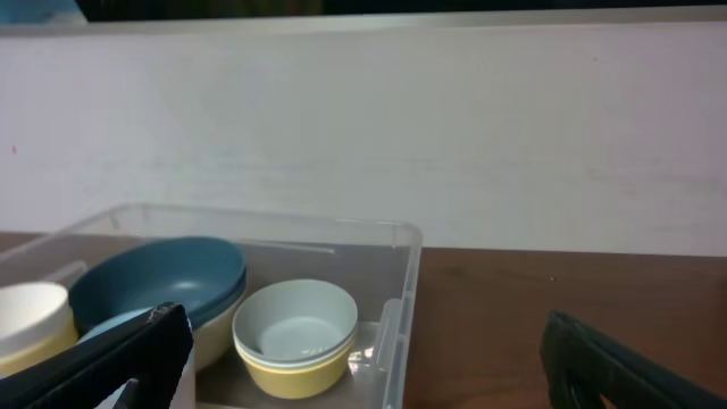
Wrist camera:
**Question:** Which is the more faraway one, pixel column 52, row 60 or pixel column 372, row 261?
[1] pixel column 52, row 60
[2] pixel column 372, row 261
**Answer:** [1] pixel column 52, row 60

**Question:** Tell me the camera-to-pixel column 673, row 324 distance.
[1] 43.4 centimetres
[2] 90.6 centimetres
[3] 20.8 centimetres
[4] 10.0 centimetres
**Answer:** [1] 43.4 centimetres

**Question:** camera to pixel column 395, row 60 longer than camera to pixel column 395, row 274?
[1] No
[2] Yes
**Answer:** [2] Yes

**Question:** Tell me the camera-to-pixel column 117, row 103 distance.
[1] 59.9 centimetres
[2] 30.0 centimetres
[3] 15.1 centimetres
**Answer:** [1] 59.9 centimetres

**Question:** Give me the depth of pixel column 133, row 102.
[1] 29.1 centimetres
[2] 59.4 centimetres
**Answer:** [2] 59.4 centimetres

